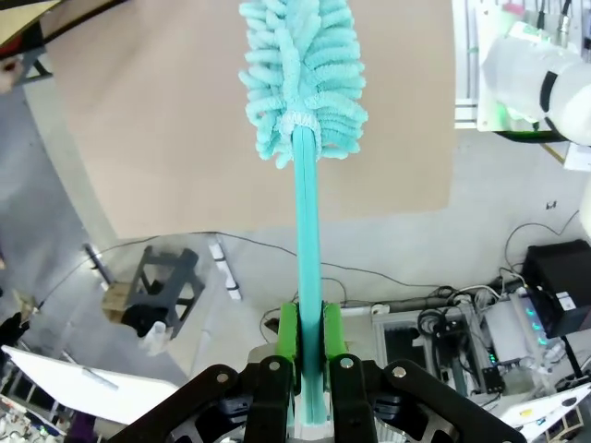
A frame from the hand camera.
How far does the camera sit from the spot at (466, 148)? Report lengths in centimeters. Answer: The distance from the camera to the spot at (466, 148) is 129.6 cm.
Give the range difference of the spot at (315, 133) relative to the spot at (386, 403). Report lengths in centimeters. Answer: The depth gap between the spot at (386, 403) and the farther spot at (315, 133) is 4.7 cm.
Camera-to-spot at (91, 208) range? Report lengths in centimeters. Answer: The spot at (91, 208) is at a depth of 170.5 cm.
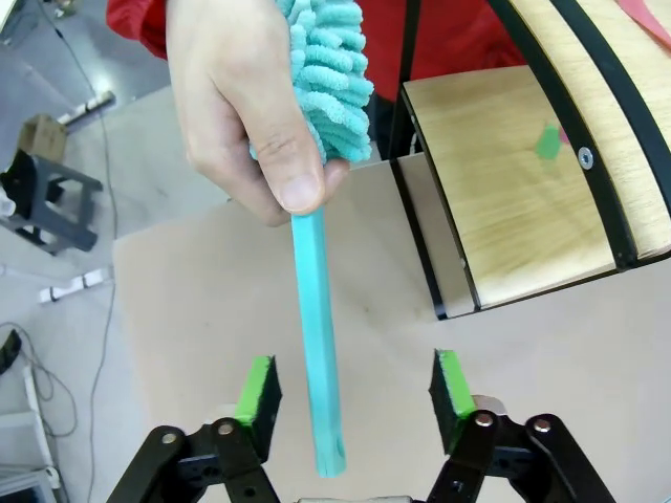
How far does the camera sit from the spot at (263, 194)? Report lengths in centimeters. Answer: The distance from the camera to the spot at (263, 194) is 15.0 cm.
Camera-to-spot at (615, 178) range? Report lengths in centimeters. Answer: The spot at (615, 178) is at a depth of 9.6 cm.
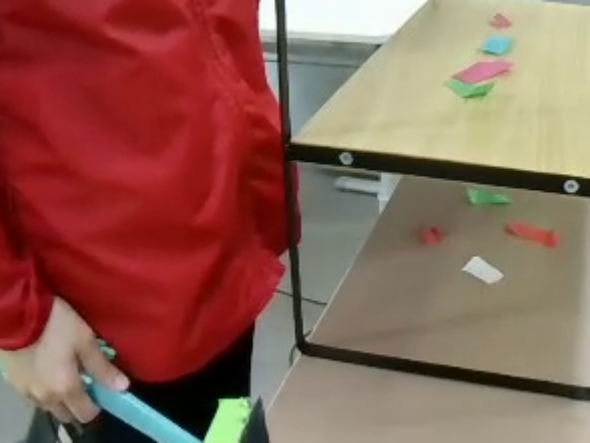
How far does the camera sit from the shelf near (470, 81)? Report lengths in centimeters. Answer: The distance from the camera to the shelf near (470, 81) is 49.2 cm.
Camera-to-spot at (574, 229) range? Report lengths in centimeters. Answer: The spot at (574, 229) is at a depth of 61.7 cm.
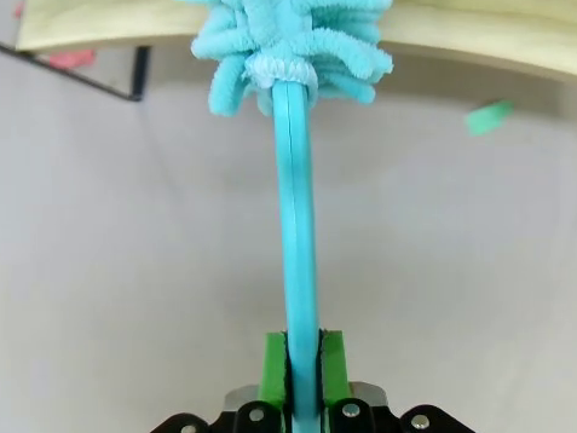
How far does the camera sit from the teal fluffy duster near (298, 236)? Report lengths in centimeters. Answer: The distance from the camera to the teal fluffy duster near (298, 236) is 13.1 cm.
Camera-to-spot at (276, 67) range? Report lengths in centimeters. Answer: The spot at (276, 67) is at a depth of 12.6 cm.
